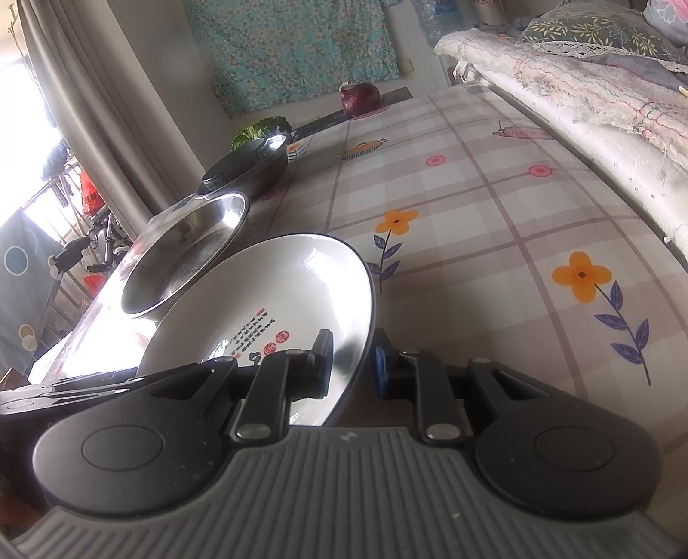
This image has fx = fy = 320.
As seen in the photo, which lies farther from the camera: the spot at pixel column 379, row 195 or the stacked basins at pixel column 189, row 258? Return JSON. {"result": "stacked basins at pixel column 189, row 258"}
Between the stacked basins at pixel column 189, row 258 and the spot at pixel column 522, row 369, how far is it in centimeters? No need to be exact. Return JSON. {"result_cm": 38}
Estimate the distance between the camera and the blue bowl at pixel column 250, row 161. Answer in centimeters. No need to be exact. Return JSON. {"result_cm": 41}
